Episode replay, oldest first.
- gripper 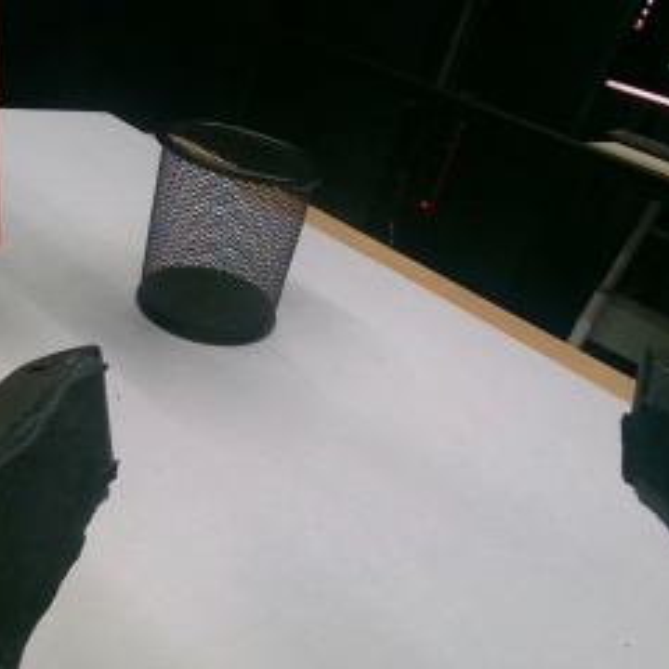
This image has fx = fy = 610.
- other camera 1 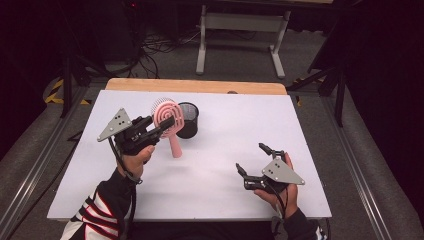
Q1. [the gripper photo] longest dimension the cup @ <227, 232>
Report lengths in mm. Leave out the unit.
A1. 125

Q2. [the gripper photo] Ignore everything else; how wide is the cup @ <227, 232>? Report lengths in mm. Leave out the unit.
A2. 78

